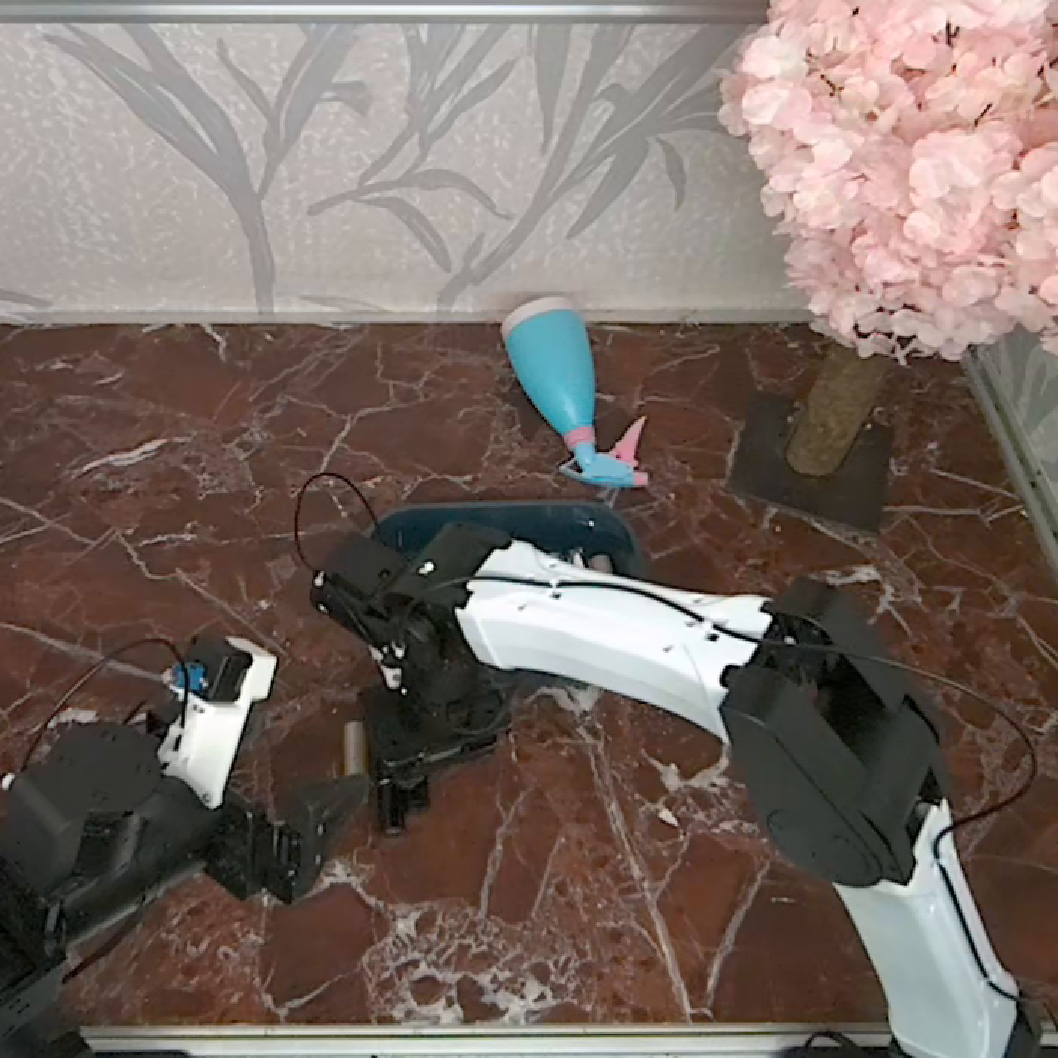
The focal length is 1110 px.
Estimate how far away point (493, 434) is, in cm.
113.2
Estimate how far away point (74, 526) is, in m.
1.064
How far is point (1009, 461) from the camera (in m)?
1.147
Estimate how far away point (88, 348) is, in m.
1.214
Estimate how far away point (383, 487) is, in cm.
109.4
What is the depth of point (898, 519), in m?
1.067
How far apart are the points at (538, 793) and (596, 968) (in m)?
0.134
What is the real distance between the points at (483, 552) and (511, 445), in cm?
46.0
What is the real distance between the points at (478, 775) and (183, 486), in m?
0.405
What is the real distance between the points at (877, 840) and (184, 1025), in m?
0.523
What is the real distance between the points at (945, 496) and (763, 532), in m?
0.195
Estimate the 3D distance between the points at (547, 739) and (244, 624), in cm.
28.4
